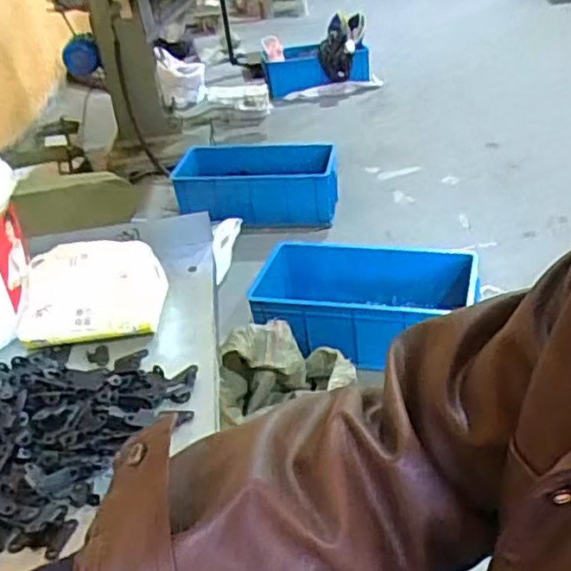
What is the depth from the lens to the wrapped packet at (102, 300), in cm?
61.0
